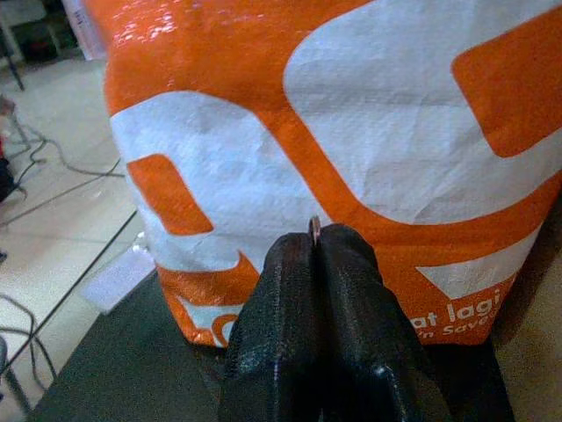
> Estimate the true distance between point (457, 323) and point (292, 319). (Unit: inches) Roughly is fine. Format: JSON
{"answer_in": 9}
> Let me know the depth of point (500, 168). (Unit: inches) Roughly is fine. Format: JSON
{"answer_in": 7}
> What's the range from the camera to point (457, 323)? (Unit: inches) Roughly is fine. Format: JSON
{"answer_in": 10}
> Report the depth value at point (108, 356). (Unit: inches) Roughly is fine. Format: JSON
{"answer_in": 13}
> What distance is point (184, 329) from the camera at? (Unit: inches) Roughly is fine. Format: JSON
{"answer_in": 12}
